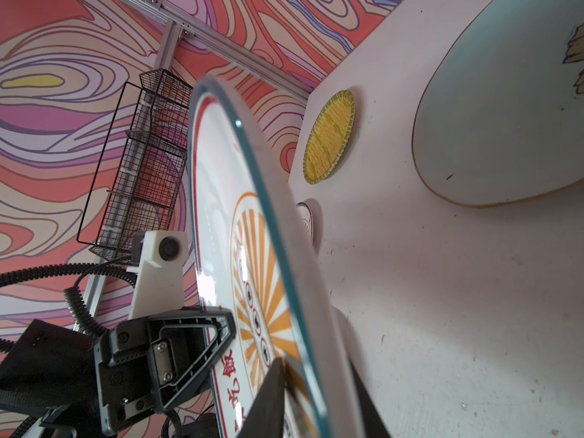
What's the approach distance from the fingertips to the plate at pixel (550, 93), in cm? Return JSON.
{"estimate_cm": 16.3}

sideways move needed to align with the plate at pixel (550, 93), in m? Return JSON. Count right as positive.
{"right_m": 0.186}

